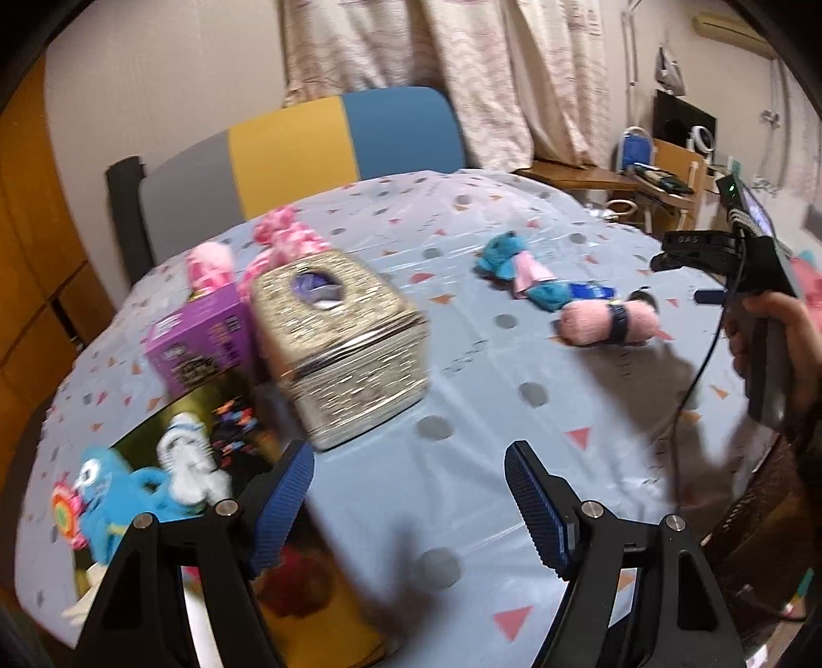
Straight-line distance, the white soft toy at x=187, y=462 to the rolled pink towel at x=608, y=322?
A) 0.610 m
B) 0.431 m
B
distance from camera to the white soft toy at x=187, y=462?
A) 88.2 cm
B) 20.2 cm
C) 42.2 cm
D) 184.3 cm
B
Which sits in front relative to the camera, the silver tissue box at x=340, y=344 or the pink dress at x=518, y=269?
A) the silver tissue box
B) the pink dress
A
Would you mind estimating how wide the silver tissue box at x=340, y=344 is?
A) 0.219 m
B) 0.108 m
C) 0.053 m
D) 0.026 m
B
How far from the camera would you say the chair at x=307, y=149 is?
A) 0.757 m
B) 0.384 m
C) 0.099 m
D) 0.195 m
A
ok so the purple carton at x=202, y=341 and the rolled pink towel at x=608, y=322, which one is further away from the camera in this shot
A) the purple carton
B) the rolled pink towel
B
